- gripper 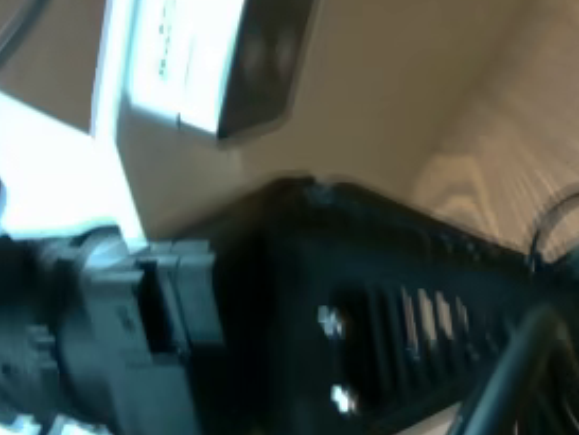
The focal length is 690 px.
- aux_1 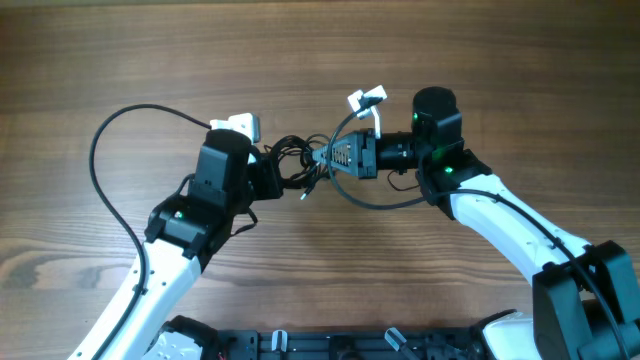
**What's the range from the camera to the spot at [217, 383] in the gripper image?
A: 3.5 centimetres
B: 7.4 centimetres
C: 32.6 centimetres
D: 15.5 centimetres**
D

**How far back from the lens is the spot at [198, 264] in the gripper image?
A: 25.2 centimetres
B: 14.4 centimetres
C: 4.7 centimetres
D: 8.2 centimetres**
B

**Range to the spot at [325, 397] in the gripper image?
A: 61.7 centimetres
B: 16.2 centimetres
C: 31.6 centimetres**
B

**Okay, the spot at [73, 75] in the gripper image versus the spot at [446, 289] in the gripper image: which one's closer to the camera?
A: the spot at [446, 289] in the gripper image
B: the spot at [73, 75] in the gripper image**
A

